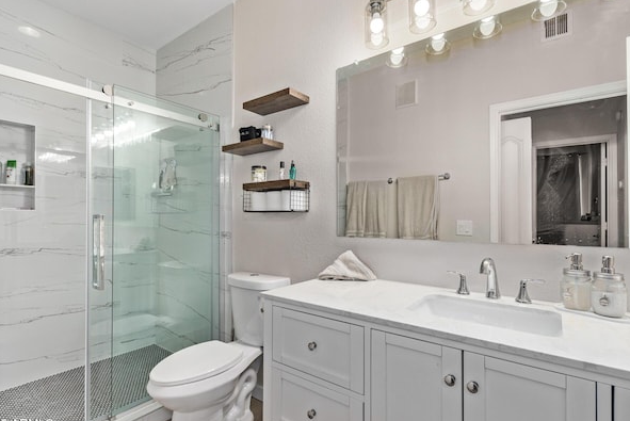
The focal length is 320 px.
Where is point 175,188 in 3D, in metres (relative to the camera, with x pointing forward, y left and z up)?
(2.11, 0.91, 0.14)

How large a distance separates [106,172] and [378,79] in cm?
155

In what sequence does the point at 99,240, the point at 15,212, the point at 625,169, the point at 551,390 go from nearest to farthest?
the point at 551,390 → the point at 625,169 → the point at 99,240 → the point at 15,212

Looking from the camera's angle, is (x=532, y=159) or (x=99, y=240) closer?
(x=532, y=159)

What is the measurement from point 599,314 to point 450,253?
0.52 m

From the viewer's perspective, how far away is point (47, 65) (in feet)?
7.71

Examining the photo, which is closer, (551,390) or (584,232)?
(551,390)

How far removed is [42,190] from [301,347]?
223cm

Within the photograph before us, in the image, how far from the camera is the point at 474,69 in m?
1.35

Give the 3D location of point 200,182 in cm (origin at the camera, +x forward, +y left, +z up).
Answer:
(224, 78, 19)

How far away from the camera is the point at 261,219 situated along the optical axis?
2.12 meters

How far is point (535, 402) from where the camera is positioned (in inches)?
30.7

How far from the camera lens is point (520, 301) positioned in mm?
1164

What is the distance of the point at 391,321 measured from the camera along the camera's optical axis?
1.01 meters

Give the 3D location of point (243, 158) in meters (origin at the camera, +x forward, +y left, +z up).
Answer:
(2.23, 0.49, 0.36)

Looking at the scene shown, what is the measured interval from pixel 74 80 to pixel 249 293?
214 centimetres

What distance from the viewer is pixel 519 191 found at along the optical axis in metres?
1.24

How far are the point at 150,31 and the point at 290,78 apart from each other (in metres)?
1.54

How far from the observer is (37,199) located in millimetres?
2267

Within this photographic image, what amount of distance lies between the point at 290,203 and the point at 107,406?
55.9 inches

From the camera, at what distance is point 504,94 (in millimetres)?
1280

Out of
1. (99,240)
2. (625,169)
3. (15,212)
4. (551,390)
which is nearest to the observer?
(551,390)

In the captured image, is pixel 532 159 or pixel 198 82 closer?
pixel 532 159
